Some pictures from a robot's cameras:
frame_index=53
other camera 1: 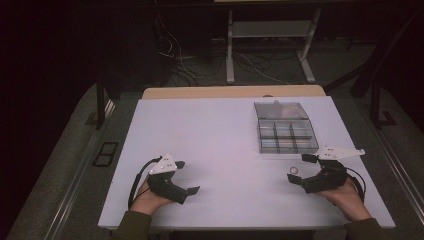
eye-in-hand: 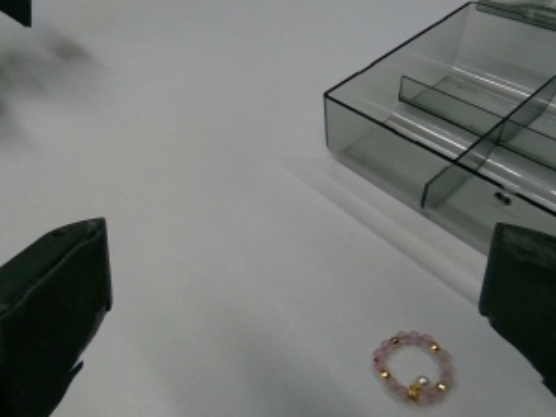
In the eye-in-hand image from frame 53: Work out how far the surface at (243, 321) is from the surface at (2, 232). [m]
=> ~0.156 m
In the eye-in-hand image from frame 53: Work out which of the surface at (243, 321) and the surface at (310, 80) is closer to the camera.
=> the surface at (243, 321)
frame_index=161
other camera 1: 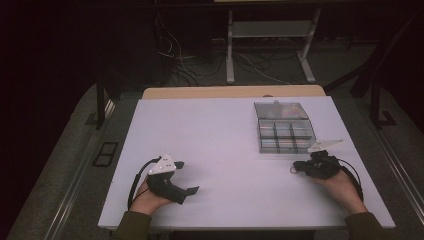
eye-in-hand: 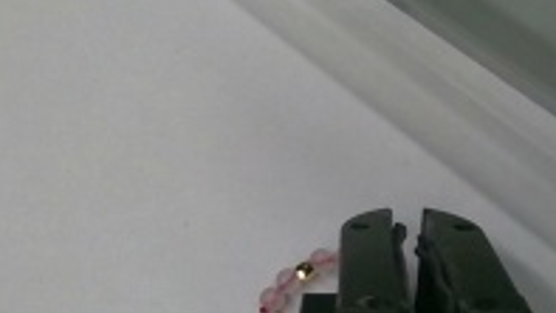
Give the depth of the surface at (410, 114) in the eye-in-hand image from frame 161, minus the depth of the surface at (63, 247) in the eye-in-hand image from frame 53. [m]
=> 0.056 m
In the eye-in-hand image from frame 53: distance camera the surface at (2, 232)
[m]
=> ~0.222 m
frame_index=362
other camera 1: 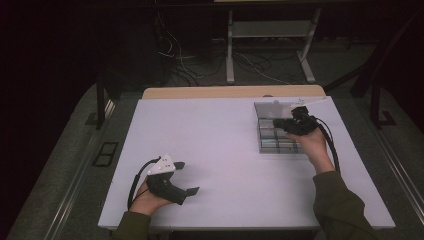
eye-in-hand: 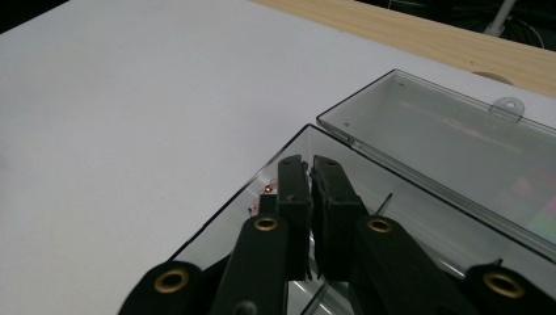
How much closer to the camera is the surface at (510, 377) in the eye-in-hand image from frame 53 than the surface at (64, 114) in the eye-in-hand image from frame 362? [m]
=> 0.136 m
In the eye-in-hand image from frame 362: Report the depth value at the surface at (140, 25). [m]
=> ~0.365 m
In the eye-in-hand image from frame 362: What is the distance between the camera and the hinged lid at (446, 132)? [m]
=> ~0.216 m
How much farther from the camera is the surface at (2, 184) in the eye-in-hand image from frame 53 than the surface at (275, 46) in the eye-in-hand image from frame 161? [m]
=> 0.109 m
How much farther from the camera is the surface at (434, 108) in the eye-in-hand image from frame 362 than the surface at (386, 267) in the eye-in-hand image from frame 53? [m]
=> 0.048 m
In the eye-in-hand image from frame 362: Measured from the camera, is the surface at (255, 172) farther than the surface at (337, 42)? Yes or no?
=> no
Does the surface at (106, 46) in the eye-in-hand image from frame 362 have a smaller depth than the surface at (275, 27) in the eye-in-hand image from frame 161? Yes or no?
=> no
